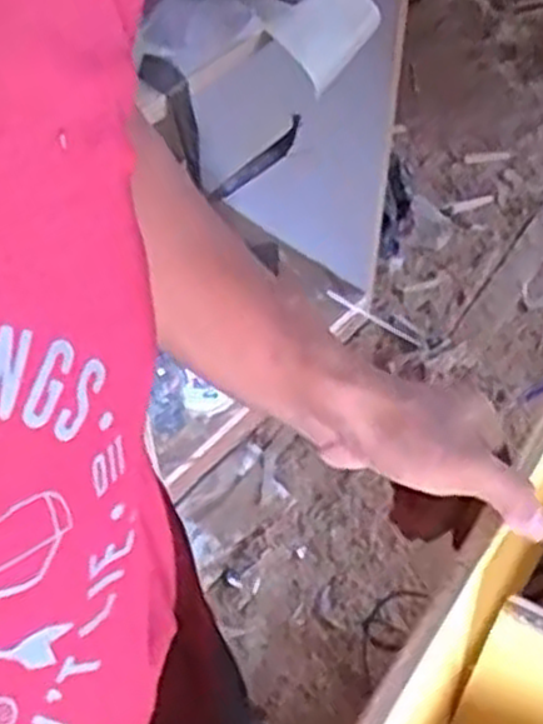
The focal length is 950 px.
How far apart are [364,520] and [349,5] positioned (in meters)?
0.856

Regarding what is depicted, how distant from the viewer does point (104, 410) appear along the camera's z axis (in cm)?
31.6

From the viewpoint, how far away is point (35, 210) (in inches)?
10.80

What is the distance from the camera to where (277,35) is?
1.200 m

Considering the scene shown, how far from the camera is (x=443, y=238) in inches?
83.68

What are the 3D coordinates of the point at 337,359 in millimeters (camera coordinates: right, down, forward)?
(36, -1, 511)

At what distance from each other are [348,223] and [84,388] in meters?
1.340

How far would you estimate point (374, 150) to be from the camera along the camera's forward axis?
5.165 ft

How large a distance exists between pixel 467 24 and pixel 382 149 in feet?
4.532

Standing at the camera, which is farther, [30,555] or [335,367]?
[335,367]

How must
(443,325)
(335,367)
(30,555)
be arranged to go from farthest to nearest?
(443,325)
(335,367)
(30,555)

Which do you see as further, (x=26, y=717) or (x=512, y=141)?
(x=512, y=141)

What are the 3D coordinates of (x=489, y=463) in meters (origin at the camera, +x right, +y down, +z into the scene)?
(0.117, 0.054, 0.505)

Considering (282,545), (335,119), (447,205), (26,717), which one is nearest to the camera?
(26,717)

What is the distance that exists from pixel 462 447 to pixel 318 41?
87.4 centimetres

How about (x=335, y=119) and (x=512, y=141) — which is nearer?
(x=335, y=119)

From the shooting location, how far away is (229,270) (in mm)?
525

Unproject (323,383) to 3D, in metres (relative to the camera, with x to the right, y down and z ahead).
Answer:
(0.028, 0.011, 0.510)

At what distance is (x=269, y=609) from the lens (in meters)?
1.603

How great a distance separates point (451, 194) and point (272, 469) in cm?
93.0

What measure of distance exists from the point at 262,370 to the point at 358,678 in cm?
111.6

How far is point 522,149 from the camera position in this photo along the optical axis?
2.390m

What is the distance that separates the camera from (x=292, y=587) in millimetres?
1612
